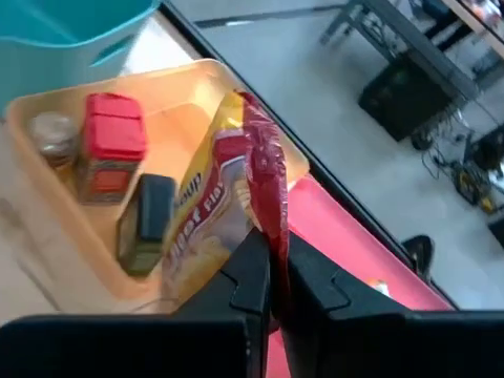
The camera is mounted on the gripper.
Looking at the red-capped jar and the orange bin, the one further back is the orange bin.
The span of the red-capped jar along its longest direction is 10.1 cm.
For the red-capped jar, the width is 4.6 cm.
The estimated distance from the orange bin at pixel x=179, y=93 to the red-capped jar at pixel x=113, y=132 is 17.3 cm.
